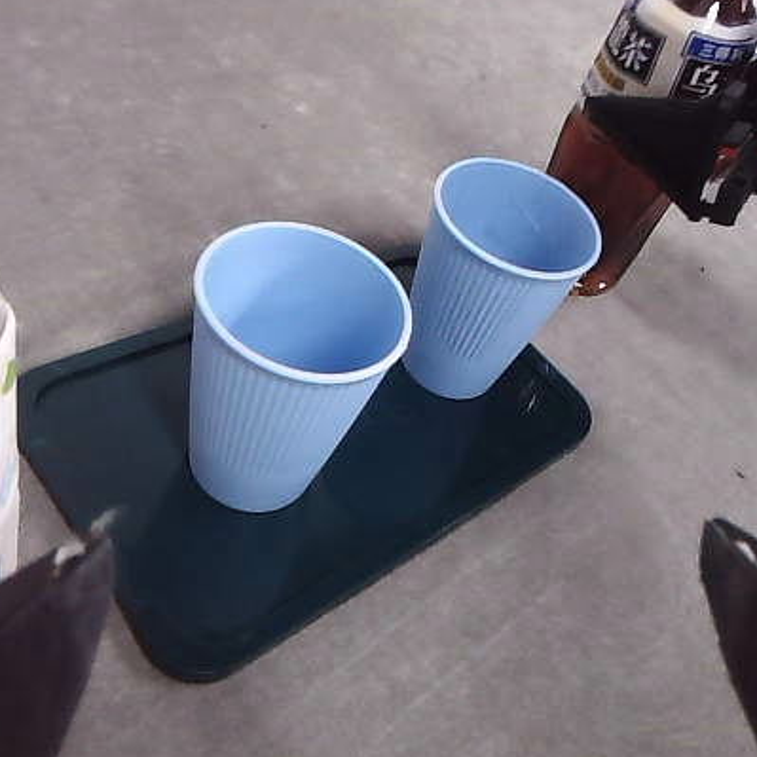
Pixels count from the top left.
<question>Are your fingers closer to the bottle @ 683,36 or the tray @ 215,579?</question>
<answer>tray</answer>
